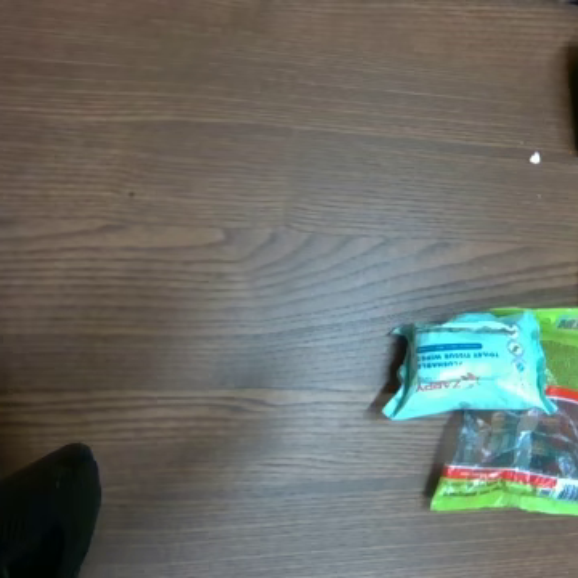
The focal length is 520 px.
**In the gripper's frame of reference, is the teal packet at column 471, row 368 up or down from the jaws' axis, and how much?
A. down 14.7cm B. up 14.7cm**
A

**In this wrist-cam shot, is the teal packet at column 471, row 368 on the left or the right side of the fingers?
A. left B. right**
B

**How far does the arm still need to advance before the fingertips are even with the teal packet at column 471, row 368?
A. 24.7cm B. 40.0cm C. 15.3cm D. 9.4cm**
A

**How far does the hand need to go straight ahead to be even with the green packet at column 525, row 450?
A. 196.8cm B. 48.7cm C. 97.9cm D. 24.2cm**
D

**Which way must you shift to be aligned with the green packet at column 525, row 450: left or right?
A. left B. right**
B

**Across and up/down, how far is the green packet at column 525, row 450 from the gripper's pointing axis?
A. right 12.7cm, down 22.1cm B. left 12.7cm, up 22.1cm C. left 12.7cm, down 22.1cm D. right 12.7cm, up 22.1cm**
A

